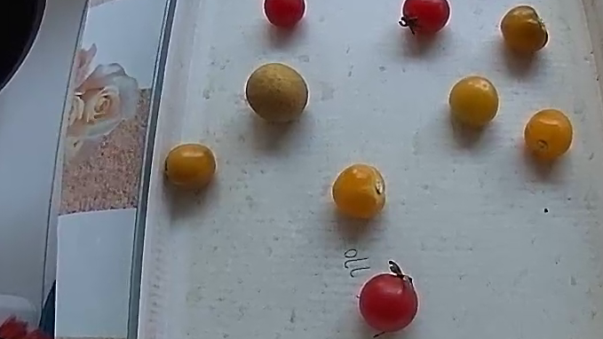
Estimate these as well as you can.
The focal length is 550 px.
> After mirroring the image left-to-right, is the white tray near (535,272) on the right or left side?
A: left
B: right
A: left
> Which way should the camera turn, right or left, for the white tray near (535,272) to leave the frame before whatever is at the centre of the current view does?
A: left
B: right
A: left
